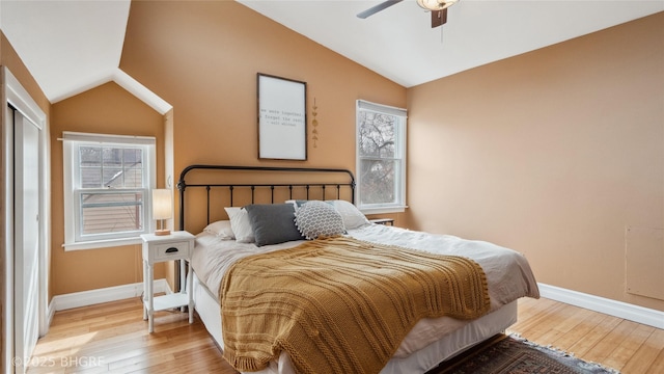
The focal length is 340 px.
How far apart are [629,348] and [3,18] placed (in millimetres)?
4155

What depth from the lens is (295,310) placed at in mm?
1471

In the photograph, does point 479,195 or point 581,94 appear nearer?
point 581,94

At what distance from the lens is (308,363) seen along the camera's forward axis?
1.38 metres

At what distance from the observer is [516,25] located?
10.3 ft

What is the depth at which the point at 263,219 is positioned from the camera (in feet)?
9.15

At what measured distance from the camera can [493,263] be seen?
221 centimetres

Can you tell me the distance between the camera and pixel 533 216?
3512mm

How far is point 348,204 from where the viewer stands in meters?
3.71

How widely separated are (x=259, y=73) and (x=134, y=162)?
5.12 ft

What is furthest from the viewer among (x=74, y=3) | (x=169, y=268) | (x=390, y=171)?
(x=390, y=171)

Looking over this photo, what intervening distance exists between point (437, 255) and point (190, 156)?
7.73 ft

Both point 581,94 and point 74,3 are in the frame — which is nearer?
point 74,3

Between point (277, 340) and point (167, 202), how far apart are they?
1.93 meters

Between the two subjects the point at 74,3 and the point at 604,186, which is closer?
the point at 74,3

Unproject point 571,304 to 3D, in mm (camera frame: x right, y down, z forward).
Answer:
(2292, 1129, 3223)

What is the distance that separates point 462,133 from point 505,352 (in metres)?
2.60

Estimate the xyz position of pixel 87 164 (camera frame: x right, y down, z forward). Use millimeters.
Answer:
(-2300, -210, 3164)

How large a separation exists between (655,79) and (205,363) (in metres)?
4.06

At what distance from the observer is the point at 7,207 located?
1717mm

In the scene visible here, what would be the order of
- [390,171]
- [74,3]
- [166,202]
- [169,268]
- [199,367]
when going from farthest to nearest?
[390,171] > [169,268] > [166,202] > [199,367] > [74,3]

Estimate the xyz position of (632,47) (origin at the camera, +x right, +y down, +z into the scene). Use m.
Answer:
(2.56, -1.19, 2.87)

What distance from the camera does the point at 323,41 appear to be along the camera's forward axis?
155 inches
